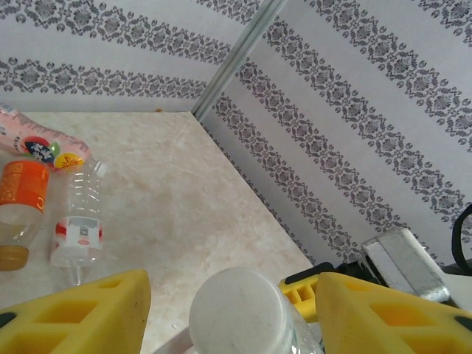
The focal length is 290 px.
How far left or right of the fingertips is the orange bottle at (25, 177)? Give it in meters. left by 0.294
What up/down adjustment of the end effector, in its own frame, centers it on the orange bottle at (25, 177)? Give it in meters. down by 0.104
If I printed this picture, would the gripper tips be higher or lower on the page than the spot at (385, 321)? higher
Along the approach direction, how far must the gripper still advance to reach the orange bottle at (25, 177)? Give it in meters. 0.294
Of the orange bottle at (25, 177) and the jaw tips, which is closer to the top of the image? the orange bottle at (25, 177)
